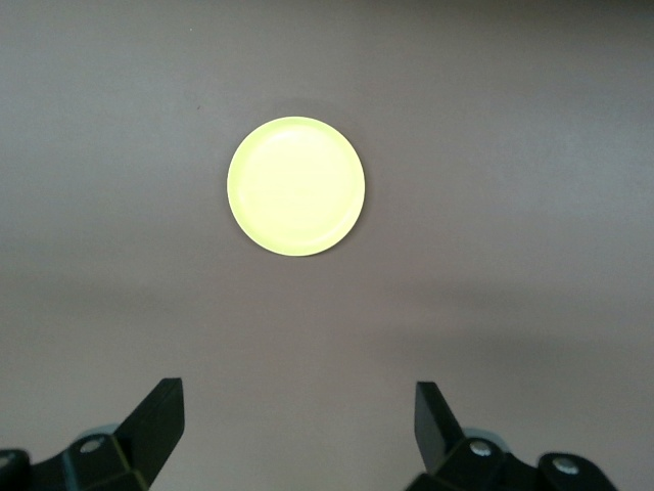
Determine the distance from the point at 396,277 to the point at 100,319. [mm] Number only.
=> 435
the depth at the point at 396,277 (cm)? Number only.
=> 55.5
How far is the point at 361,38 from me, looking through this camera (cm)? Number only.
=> 51.6
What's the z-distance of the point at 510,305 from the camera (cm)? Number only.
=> 55.4
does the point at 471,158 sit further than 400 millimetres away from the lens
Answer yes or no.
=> yes
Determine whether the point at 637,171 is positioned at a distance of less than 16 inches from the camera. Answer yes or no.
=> no
